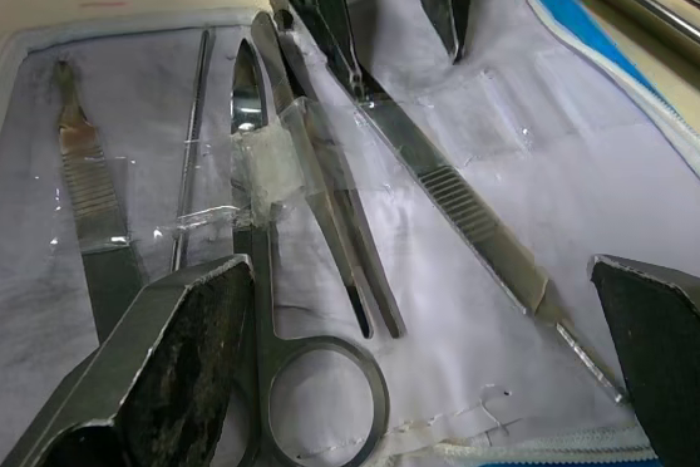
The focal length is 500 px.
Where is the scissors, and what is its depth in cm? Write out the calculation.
Position in the image: (269, 353)
Edges: (239, 363), (384, 380)
Span in pixels = sqrt((384 - 239)^2 + (380 - 363)^2) = 146 px
Actual span ≈ 2.7 cm
Depth = focal length * actual span / span in pixels = 500 * 2.7 / 146 = 9.2 cm
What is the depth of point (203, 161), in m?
0.122
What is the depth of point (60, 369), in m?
0.091
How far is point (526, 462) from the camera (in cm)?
8.2
